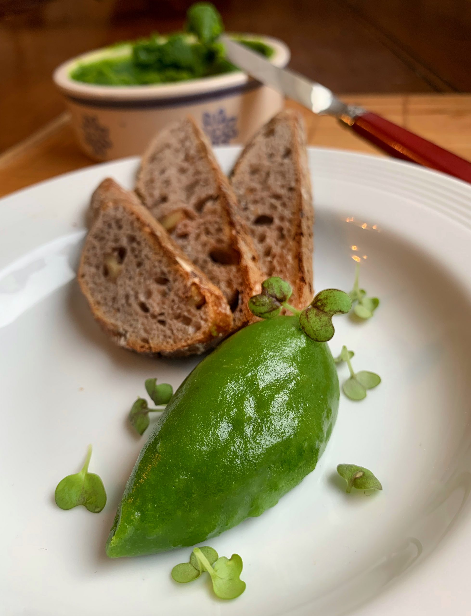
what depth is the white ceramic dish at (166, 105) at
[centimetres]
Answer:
Approximately 32.8 centimetres.
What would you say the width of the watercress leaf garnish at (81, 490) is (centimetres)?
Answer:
Approximately 1.3 centimetres.
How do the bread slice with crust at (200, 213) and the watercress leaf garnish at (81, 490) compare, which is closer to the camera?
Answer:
The watercress leaf garnish.
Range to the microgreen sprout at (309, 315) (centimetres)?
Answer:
Approximately 19.5 centimetres.
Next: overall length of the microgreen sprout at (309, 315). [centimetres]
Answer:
Approximately 2.7 centimetres.
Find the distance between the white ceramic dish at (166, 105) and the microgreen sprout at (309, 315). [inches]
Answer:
Approximately 6.8 inches.
